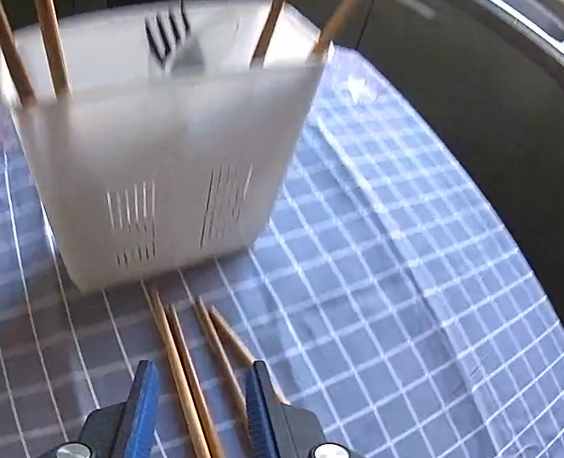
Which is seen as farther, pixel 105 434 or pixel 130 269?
pixel 130 269

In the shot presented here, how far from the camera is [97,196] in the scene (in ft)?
0.605

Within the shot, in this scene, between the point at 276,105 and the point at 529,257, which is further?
the point at 529,257

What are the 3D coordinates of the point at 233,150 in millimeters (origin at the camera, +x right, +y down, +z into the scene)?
(-23, -39, 205)

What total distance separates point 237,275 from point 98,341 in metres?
0.104

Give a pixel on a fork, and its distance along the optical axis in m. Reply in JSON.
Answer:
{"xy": [175, 43], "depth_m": 0.203}

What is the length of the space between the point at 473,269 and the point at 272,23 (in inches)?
10.51

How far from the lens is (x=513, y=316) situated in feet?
1.098

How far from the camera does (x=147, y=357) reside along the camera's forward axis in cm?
24.1

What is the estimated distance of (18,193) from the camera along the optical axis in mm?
287

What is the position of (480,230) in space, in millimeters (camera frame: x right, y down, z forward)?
(195, -3, 384)

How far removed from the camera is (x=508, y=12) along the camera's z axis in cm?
66.3

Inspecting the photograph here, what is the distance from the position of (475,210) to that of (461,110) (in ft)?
1.647

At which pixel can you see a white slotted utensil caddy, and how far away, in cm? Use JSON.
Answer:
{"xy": [162, 163], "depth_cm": 18.9}

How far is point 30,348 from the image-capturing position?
0.223 m

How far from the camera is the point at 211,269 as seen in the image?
0.288m

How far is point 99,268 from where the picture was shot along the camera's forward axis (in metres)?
0.235

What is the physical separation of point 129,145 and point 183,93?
3.2 centimetres

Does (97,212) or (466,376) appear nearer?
(97,212)
